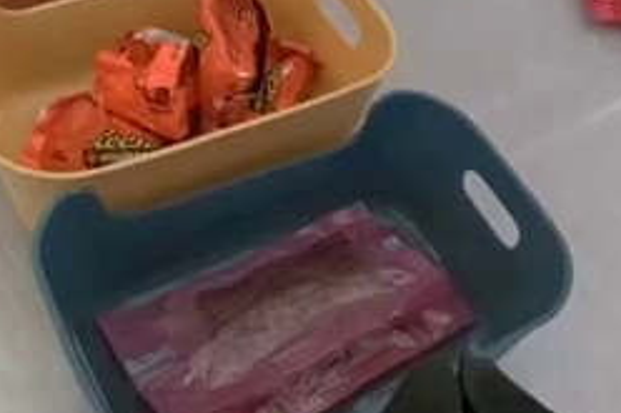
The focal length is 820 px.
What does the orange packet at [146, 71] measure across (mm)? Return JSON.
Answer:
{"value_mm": 39}
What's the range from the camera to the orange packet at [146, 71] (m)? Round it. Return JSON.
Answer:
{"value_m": 0.31}
